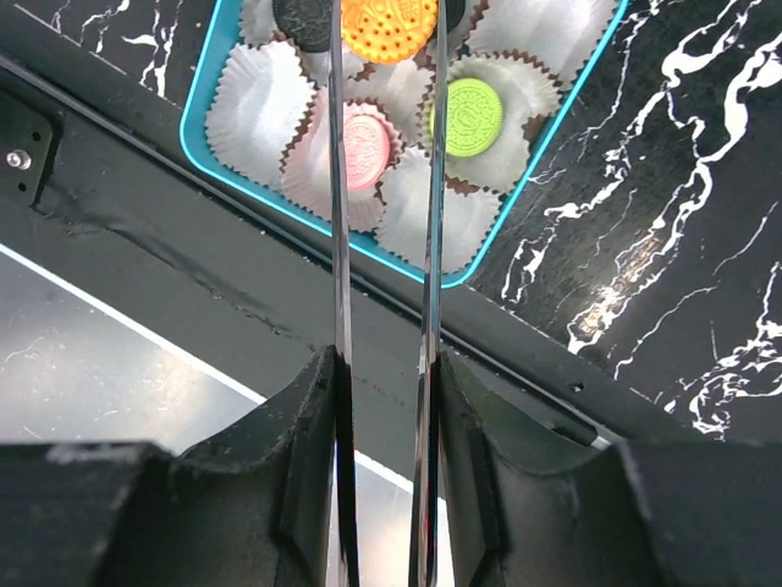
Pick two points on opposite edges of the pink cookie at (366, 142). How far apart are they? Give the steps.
Actual span ≈ 4.1 cm
Edges: (365, 116), (370, 186)
Span in pixels = √((370 - 365)² + (186 - 116)²) = 70 px
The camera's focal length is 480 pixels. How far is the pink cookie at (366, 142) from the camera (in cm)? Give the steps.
Distance from the camera = focal length · actual span / span in pixels = 480 · 4.1 / 70 = 28.1 cm
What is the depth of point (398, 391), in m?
0.362
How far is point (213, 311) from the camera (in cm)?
35.8
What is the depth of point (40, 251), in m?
0.361
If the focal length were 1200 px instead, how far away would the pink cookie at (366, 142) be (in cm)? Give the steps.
Distance from the camera = focal length · actual span / span in pixels = 1200 · 4.1 / 70 = 70.3 cm
